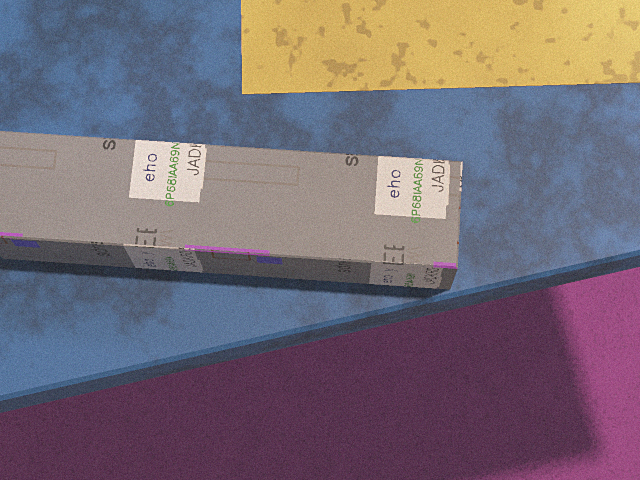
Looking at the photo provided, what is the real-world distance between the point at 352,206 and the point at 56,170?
5.00 inches

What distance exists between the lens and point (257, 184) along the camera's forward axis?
0.561 meters

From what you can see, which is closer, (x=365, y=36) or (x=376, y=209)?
(x=376, y=209)

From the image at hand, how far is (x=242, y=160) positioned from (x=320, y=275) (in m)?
0.061

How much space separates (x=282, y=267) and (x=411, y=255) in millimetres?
57

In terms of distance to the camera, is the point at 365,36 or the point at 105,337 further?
the point at 365,36

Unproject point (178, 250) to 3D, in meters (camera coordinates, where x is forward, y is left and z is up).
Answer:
(0.555, 0.059, -0.004)

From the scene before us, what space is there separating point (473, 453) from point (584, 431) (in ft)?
0.359

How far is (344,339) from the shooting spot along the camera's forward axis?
1.299 meters

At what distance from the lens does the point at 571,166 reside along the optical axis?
60.1cm

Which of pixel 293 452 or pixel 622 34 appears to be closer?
pixel 622 34

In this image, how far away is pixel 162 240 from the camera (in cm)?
55.4

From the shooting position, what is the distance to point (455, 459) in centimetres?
126.6

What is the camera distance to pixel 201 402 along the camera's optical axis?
1283 millimetres

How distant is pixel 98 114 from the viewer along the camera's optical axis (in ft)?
2.002

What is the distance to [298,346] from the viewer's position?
51.10 inches

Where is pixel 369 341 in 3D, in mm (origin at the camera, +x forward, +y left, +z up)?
(1299, -49, -100)
